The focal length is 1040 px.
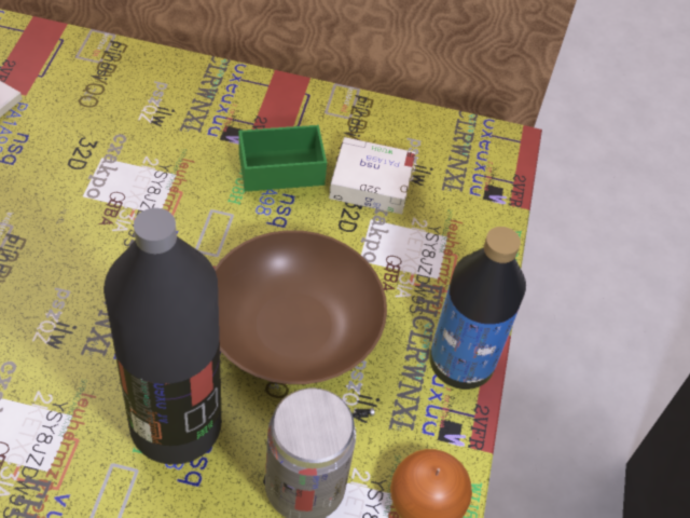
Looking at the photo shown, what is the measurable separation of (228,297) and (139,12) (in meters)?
0.62

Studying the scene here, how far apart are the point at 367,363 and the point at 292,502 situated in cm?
19.1

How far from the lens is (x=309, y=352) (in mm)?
1051

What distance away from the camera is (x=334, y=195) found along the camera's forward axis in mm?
1169

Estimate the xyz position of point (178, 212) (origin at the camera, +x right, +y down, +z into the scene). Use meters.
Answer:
(-0.184, -0.052, 1.147)

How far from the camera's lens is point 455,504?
0.91 m

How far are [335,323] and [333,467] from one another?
235 mm

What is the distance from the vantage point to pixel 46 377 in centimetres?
101.5

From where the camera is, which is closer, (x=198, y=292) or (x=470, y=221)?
(x=198, y=292)

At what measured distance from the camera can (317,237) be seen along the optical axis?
109.1 cm

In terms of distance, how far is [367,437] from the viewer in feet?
3.30

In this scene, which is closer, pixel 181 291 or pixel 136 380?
pixel 181 291

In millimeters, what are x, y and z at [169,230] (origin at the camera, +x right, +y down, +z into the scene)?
(-126, -20, 745)

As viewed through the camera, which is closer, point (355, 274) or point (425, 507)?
point (425, 507)

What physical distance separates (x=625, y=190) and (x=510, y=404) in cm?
62.4

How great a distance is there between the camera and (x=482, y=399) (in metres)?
1.04

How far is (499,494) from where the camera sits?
183.9 centimetres
